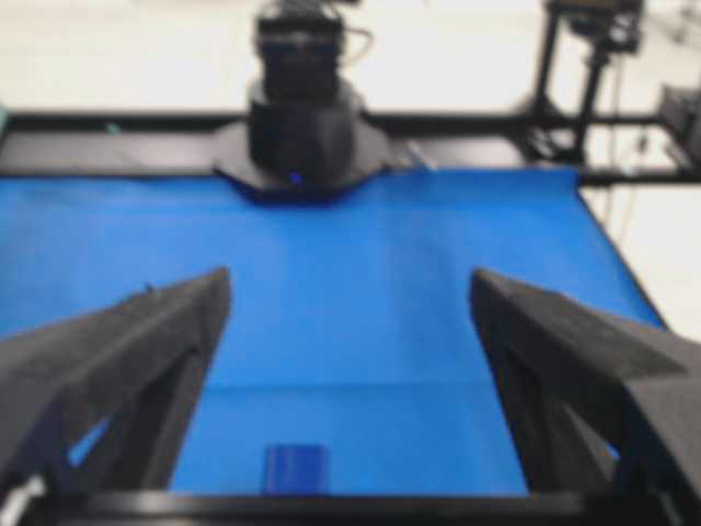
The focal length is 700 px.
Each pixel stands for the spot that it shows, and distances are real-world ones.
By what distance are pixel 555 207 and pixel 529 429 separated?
673mm

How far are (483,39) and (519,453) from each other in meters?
3.165

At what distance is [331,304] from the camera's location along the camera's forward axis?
0.616 meters

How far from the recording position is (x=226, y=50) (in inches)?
123.19

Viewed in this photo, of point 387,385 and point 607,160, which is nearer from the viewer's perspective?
point 387,385

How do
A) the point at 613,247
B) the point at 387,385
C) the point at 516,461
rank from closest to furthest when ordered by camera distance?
the point at 516,461, the point at 387,385, the point at 613,247

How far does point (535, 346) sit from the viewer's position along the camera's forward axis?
0.120m

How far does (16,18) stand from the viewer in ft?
11.482

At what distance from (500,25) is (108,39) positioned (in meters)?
1.828

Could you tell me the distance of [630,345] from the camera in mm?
104

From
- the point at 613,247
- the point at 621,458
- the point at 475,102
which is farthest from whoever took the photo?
the point at 475,102

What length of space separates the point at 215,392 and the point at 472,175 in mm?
402

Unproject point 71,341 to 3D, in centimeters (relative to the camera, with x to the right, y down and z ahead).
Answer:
(-4.2, 1.3, 10.9)

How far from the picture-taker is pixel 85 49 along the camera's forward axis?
10.196ft

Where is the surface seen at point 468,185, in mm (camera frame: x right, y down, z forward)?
(145, -81, 779)

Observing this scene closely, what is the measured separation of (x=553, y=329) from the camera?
11.4cm

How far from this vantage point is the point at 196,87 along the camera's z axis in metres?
2.747

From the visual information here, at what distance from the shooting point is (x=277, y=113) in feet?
2.415

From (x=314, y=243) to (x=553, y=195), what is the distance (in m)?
0.285

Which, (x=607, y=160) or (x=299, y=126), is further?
(x=607, y=160)

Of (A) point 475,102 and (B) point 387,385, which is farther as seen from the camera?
(A) point 475,102

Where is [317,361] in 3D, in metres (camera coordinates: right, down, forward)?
(-0.017, 0.082, 0.555)

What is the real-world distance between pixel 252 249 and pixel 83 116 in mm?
385
